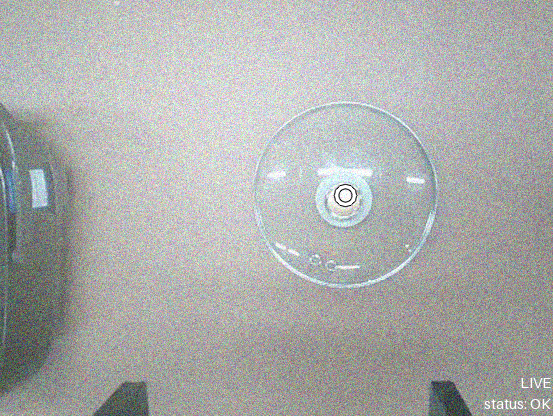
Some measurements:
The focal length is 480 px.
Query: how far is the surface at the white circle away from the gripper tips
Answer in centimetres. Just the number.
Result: 42.6
